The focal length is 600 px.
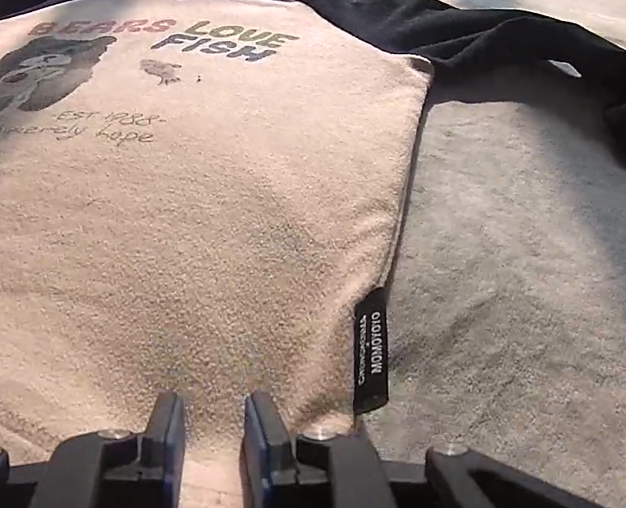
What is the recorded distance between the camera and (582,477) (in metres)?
0.14

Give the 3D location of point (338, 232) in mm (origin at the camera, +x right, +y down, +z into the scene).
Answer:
(9, -8, 208)

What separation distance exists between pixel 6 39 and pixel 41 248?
0.890ft

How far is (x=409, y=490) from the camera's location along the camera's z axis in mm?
85

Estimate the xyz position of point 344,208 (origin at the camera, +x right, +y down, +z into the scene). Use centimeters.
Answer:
(1.2, -1.6, 21.8)

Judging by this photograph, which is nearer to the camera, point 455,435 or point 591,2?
point 455,435

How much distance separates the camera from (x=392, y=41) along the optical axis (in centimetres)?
36.2

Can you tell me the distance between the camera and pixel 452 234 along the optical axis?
22.0 centimetres

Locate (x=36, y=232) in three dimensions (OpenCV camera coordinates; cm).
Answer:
(-10.2, -0.9, 20.8)

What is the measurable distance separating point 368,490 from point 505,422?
9.4 centimetres

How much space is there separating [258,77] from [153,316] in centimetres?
18.4

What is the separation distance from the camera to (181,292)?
0.605 feet

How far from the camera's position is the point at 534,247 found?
0.22 meters

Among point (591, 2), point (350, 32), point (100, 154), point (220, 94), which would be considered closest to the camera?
point (100, 154)

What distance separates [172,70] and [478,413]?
25.6 cm

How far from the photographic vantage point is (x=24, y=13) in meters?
0.42

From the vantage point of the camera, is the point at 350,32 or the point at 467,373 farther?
the point at 350,32

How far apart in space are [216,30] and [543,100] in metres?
0.22

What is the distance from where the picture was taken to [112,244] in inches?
8.00

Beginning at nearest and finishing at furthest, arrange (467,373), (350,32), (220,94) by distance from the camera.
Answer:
(467,373), (220,94), (350,32)

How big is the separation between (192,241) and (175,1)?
1.035 feet

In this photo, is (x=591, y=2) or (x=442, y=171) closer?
(x=442, y=171)

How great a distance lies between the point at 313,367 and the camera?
6.41 inches
